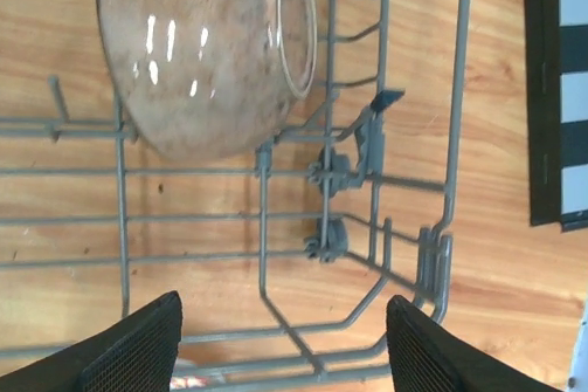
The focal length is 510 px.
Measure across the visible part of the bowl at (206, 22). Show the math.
Actual span ≈ 9.6 cm
Edges: (106, 60), (316, 60)
Apparent span = 316 - 106 = 210 px
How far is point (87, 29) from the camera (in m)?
0.315
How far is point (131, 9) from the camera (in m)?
0.197
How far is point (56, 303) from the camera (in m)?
0.335
